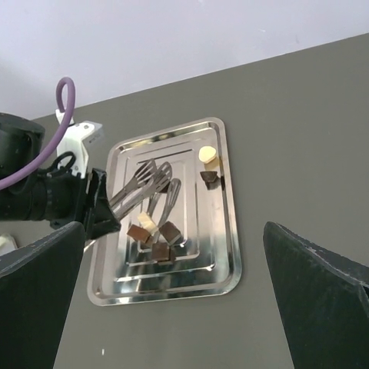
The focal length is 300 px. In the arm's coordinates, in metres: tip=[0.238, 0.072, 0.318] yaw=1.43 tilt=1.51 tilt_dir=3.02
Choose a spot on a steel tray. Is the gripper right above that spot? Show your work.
Steel tray: at (231, 231)
Going straight down, the gripper lands at: (260, 335)
Error right in the image ≈ -0.020 m
Error up in the image ≈ 0.151 m
Image right, in the arm's axes = (cos(yaw), sin(yaw)) = (cos(1.43), sin(1.43)) = (0.140, 0.990)
Image up, in the arm's axes = (-sin(yaw), cos(yaw)) = (-0.990, 0.140)
Move = error right · image right + error up · image up = -0.020 · (0.140, 0.990) + 0.151 · (-0.990, 0.140) = (-0.152, 0.001) m
Goal = tip + move = (0.238, 0.072) + (-0.152, 0.001) = (0.086, 0.073) m
Length of the move = √((-0.152)² + 0.001²) = 0.152 m
Lined up (within 0.02 m)? 0.152 ≥ 0.02, so no
